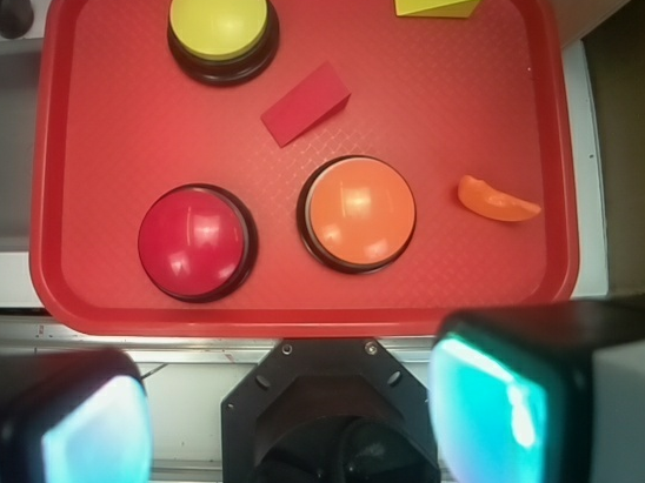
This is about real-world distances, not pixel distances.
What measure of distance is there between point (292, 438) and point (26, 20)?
37.9cm

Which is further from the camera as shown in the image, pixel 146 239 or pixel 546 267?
pixel 546 267

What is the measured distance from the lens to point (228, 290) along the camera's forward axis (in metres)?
0.279

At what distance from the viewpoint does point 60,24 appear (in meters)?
0.280

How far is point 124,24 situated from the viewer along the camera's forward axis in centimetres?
29.4

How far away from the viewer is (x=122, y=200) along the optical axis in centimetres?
28.8

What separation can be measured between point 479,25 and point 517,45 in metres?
0.036

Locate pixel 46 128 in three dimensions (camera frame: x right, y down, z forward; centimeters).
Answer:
(-21.0, -8.6, 27.2)

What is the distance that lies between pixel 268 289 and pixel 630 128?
30.3 cm

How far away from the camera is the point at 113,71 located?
0.292m

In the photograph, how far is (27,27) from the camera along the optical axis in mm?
285

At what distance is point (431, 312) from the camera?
298 millimetres

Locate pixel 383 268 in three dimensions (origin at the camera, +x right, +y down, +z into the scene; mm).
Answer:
(45, 20, 289)

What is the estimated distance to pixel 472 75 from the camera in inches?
12.28

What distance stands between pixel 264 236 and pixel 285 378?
10.5cm

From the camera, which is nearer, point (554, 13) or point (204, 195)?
point (204, 195)

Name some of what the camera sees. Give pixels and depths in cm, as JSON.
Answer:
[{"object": "red-domed button", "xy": [192, 241], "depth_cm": 25.4}, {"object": "yellow-domed button", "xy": [223, 21], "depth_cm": 26.6}, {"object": "red tray", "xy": [104, 99], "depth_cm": 29.0}, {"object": "small glossy orange crescent", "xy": [498, 200], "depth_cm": 28.6}, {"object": "flat red rectangle", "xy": [305, 105], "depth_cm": 28.7}, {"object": "orange button", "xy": [358, 212], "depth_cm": 26.4}]
